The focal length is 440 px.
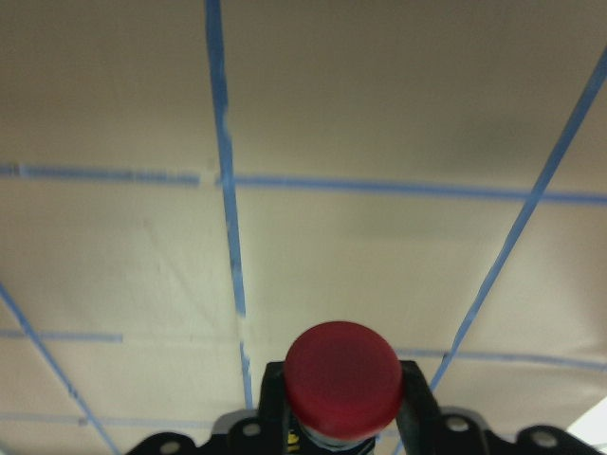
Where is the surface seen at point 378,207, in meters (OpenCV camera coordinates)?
(0.058, -0.016, 0.355)

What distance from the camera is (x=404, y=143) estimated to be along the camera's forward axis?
0.312 metres

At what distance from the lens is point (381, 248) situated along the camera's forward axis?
1.275 ft

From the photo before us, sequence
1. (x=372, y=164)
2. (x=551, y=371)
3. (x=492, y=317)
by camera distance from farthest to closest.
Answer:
(x=551, y=371)
(x=492, y=317)
(x=372, y=164)

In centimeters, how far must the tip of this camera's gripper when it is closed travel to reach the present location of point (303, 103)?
19.4

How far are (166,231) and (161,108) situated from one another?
120 mm

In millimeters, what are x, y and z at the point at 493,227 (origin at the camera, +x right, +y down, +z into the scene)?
(156, 1, 368)

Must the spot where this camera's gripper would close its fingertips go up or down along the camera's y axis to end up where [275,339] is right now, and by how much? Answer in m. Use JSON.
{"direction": "down", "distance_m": 0.069}

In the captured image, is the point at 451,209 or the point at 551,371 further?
the point at 551,371

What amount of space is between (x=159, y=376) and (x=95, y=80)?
1.324ft

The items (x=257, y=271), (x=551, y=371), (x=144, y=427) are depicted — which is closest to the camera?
(x=257, y=271)

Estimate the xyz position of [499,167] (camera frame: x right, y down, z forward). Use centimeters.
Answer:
(14.2, -4.4, 32.4)

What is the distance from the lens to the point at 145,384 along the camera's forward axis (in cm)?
57.8

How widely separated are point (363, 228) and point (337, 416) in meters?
0.254

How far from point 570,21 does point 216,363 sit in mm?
481

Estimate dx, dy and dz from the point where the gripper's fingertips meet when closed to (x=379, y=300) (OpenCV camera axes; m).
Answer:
(0.061, 0.016, 0.280)

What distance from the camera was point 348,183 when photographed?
1.109 feet

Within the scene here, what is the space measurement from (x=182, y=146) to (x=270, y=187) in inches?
2.83

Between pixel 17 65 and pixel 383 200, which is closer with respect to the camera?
pixel 17 65

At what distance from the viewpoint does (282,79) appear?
281mm

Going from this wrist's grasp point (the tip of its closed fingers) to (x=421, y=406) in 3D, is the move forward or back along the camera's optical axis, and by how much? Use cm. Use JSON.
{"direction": "back", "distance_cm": 3.6}

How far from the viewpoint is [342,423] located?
4.94 inches

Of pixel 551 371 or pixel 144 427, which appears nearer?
pixel 551 371

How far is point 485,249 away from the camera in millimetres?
386

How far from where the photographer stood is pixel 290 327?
477 millimetres

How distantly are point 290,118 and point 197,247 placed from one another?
157 mm

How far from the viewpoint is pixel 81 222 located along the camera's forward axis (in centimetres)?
37.2
